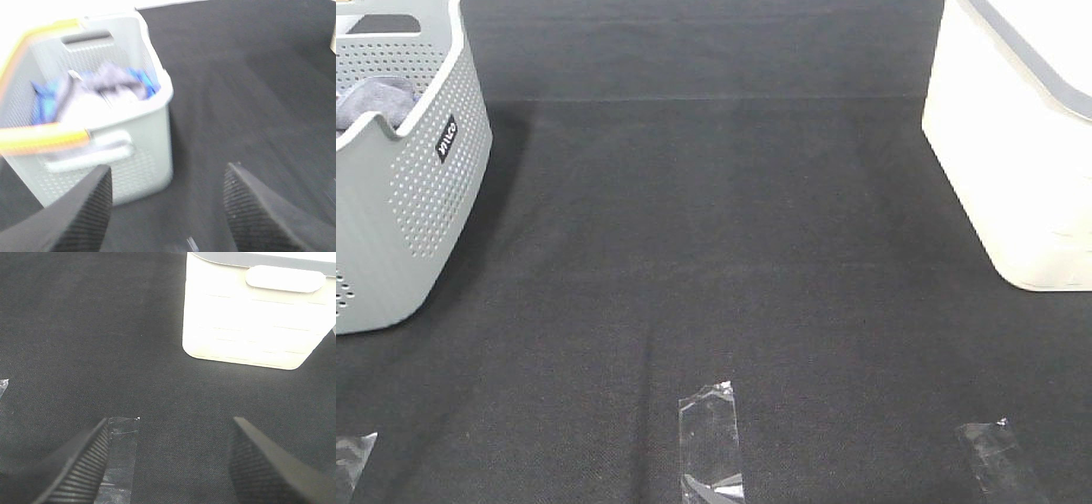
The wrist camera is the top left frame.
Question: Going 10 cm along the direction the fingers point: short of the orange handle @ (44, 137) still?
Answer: yes

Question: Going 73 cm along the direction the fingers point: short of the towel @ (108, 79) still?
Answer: no

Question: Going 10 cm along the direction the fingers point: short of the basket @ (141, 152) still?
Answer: yes

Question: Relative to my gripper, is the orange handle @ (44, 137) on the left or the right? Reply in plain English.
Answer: To grasp the orange handle @ (44, 137), the jaws have to slide left.

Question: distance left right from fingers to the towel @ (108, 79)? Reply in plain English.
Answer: The left-right offset of the towel @ (108, 79) with respect to the end effector is 4.5 in to the left.

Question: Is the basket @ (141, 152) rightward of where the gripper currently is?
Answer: no

